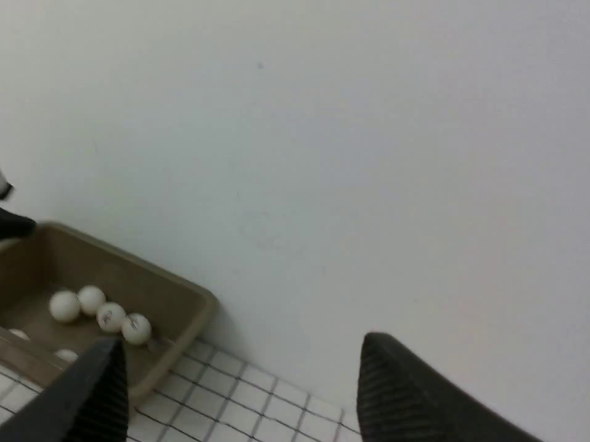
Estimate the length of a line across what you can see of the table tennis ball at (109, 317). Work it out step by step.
True span ≈ 3.9 cm
Opposite edges: (104, 330), (116, 303)
Span in the image = √((116 − 104)² + (330 − 303)²) = 30 px
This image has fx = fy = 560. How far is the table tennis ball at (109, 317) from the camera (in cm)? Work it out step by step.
Distance = focal length × true span ÷ span in the image = 560 × 3.9 ÷ 30 = 72.8 cm
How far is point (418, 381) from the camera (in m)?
0.10
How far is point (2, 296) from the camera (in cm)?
73.5
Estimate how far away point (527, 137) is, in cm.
48.5
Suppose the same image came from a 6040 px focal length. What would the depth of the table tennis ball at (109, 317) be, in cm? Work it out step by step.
Distance = focal length × true span ÷ span in the image = 6040 × 3.9 ÷ 30 = 785.2 cm
